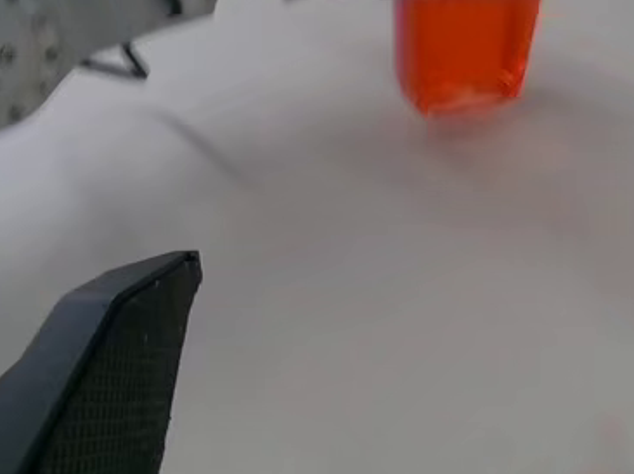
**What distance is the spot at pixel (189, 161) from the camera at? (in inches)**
13.1

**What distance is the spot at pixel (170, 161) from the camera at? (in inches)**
13.2

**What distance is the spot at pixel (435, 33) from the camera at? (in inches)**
10.6

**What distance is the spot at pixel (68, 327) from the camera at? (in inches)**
2.9

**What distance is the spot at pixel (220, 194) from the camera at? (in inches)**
12.3

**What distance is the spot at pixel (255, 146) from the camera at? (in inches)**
13.1

